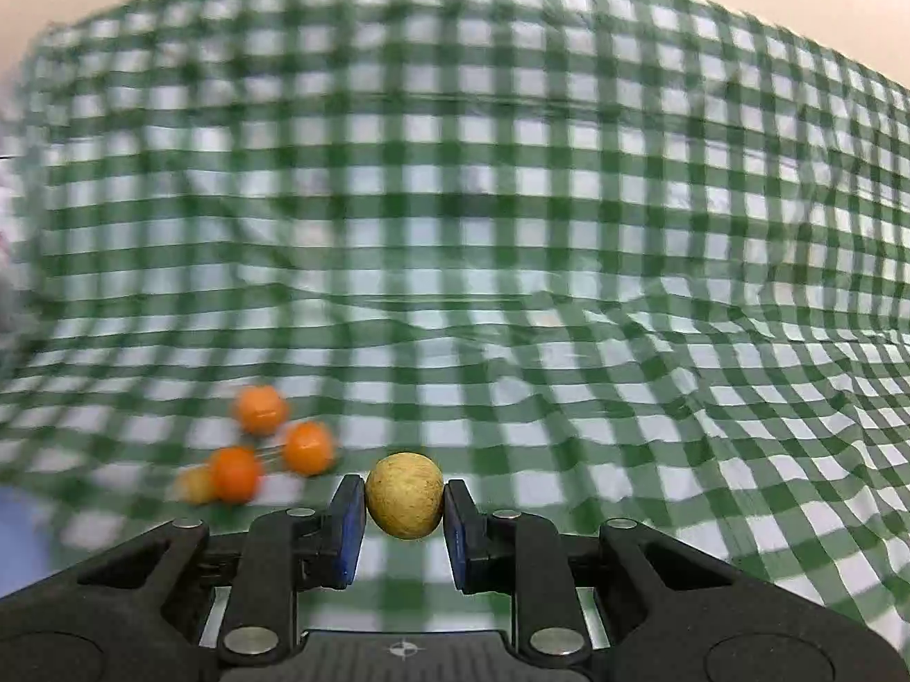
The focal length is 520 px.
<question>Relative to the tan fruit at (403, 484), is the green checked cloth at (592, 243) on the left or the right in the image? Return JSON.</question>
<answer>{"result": "right"}</answer>
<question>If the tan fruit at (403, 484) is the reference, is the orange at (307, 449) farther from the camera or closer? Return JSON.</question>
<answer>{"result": "farther"}</answer>
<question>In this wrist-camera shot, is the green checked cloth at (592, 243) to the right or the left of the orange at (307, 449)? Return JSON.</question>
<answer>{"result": "right"}</answer>
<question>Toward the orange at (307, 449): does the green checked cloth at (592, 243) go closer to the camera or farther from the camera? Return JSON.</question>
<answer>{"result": "closer"}</answer>
